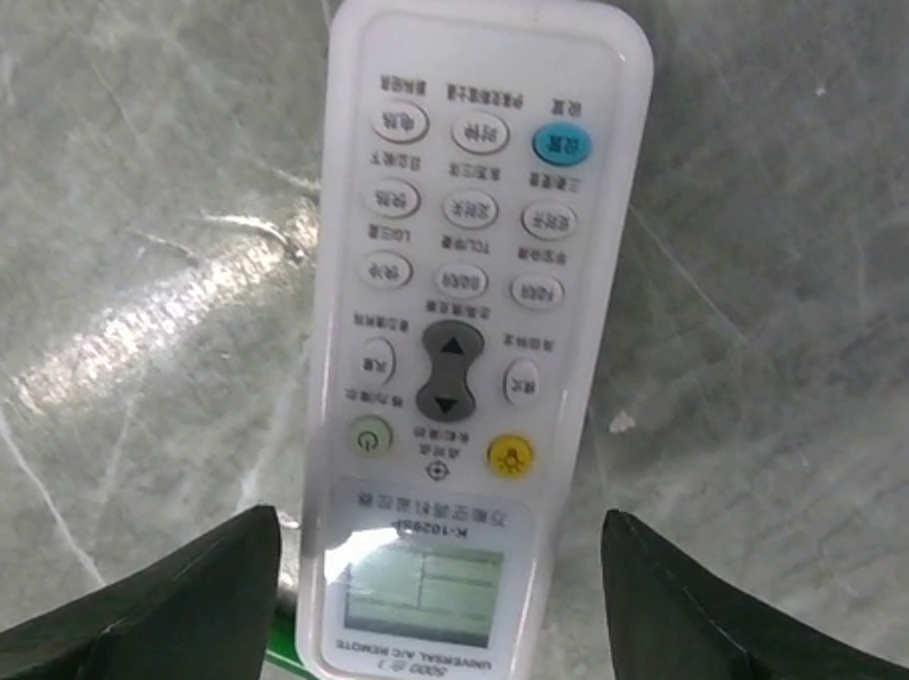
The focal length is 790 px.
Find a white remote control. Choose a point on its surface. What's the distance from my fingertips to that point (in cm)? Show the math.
Where the fingertips would meet: pixel (437, 527), depth ≈ 14.9 cm
White remote control: pixel (487, 109), depth ≈ 11.9 cm
Ahead = object depth - fingertip depth = 11.9 - 14.9 = -3.0 cm
Right of the fingertips ≈ 0.9 cm
Down from the fingertips ≈ -6.7 cm
Straight-line distance = √(ahead² + right² + down²) = √((-3.0)² + 0.9² + (-6.7)²) = 7.4 cm
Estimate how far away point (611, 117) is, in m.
0.119
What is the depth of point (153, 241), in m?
0.152
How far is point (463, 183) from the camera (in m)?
0.123
